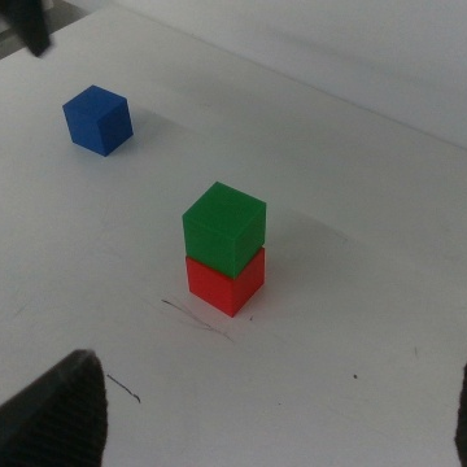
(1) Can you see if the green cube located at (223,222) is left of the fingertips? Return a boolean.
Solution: true
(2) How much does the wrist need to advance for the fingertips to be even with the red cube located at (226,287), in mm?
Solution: 358 millimeters
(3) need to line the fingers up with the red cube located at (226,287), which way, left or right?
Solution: left
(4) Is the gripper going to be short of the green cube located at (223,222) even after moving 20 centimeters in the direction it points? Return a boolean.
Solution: true
